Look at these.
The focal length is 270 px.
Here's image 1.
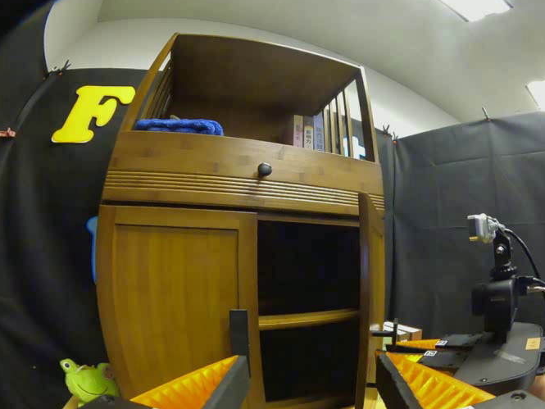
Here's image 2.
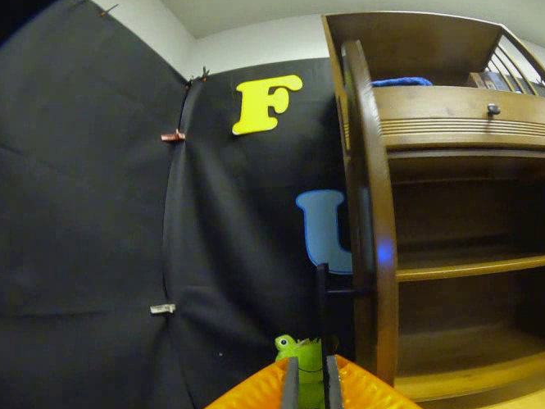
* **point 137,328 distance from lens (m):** 0.692
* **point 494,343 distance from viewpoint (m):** 0.444
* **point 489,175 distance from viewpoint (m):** 0.492
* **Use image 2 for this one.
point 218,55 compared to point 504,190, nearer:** point 504,190
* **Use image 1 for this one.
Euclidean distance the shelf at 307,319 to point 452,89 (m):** 2.687
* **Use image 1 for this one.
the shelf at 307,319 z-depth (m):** 0.472
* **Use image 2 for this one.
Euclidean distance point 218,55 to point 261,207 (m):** 1.034
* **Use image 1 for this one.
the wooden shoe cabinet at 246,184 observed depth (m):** 0.488
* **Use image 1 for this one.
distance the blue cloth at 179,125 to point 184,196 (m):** 0.204
